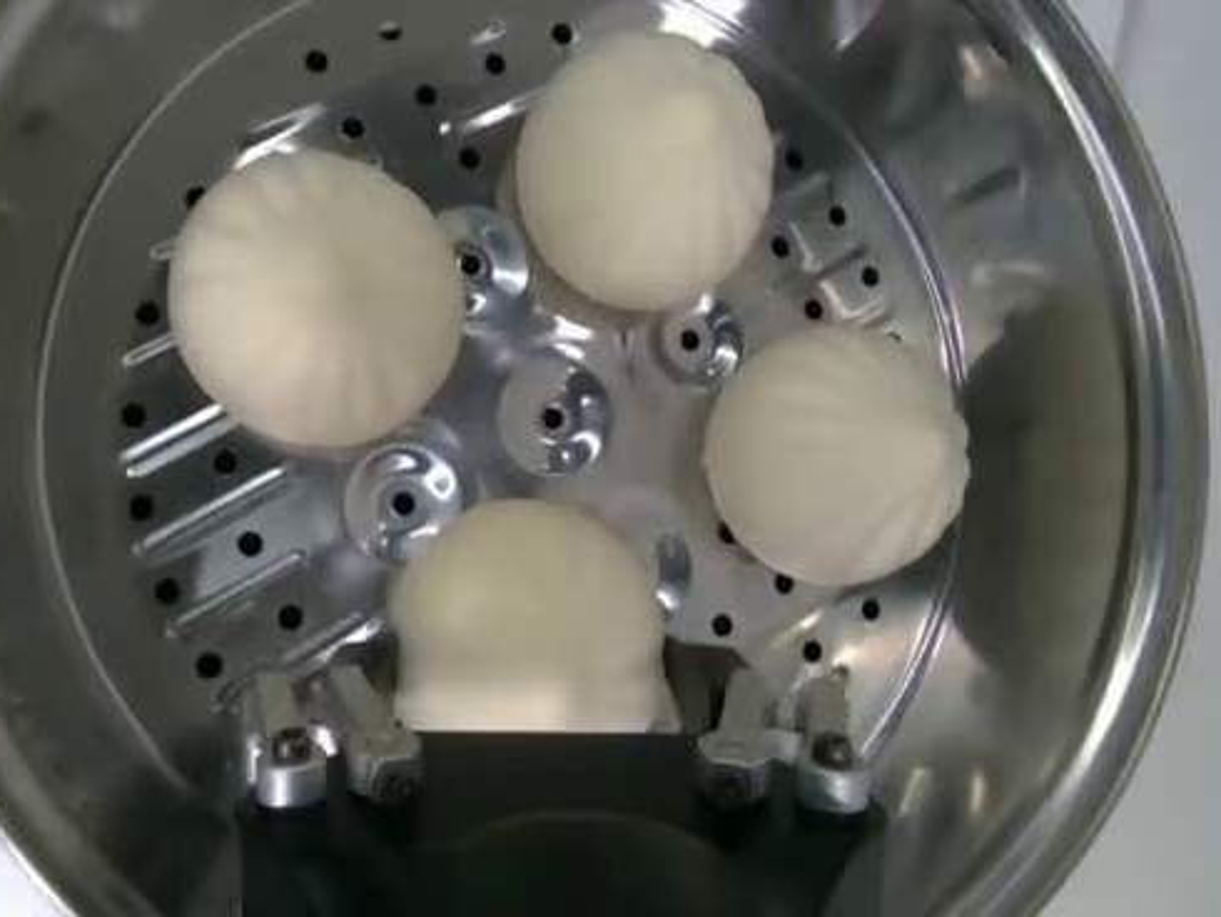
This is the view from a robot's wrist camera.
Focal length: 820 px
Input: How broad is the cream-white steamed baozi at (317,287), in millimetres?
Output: 72 millimetres.
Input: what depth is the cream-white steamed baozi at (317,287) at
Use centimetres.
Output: 19.3 centimetres.
